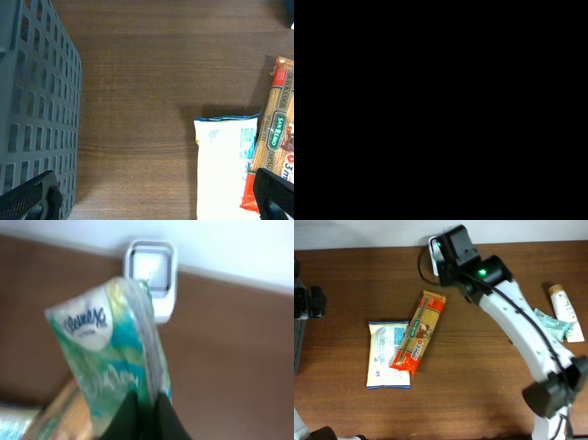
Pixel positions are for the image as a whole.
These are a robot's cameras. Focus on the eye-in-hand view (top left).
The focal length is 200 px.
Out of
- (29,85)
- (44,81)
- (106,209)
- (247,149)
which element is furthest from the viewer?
(106,209)

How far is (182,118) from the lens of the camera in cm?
42.0

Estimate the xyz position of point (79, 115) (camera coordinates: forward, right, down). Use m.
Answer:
(0.433, -0.144, 0.013)

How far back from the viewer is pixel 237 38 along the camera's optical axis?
0.44 m

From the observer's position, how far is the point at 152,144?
415 millimetres

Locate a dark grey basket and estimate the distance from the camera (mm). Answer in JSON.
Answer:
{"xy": [21, 97], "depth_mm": 205}

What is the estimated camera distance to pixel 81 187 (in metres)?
0.41

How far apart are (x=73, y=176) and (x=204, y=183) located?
252 mm

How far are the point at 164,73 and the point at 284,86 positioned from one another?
0.25 metres

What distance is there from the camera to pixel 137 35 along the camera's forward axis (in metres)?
0.46

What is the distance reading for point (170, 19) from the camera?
0.46 meters

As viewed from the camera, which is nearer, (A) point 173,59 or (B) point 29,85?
(B) point 29,85

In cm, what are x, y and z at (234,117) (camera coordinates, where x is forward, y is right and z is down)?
(38.3, 17.3, 1.5)

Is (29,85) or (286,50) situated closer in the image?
(29,85)

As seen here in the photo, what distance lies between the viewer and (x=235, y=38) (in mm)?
444

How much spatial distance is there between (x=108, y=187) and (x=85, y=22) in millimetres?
374

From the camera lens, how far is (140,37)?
45.8 centimetres

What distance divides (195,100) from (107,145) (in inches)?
8.25
